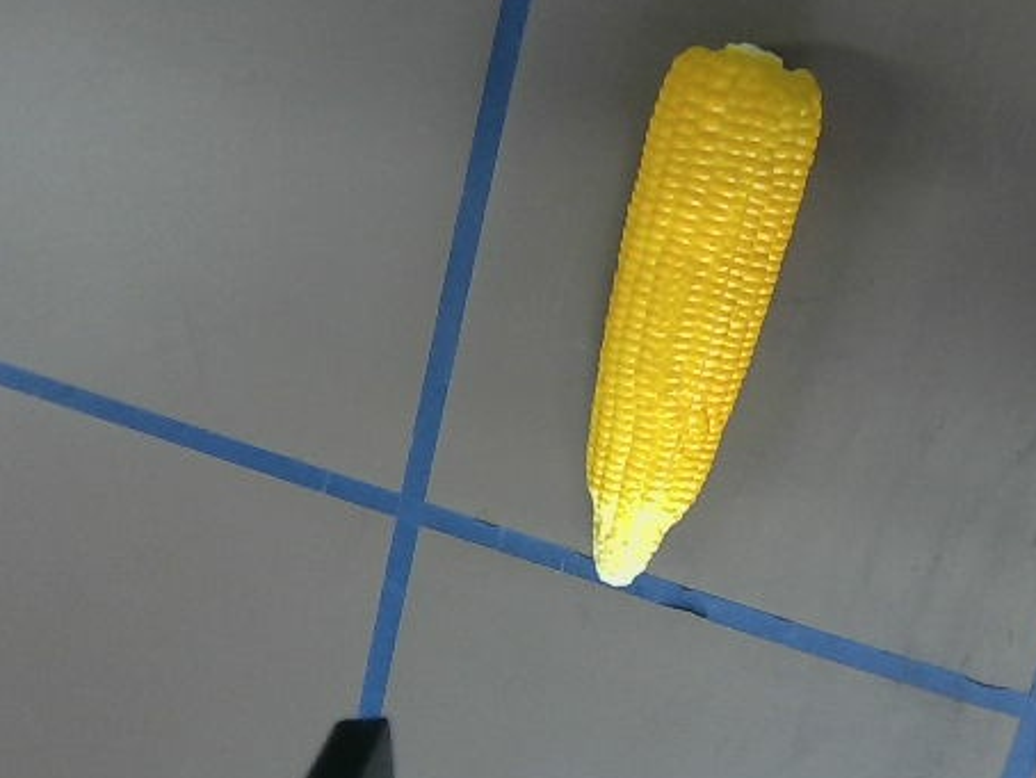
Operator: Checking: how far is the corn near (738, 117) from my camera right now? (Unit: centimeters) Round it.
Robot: about 30 cm
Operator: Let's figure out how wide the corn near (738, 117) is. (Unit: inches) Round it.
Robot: about 2 in
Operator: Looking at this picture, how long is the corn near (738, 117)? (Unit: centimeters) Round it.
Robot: about 18 cm
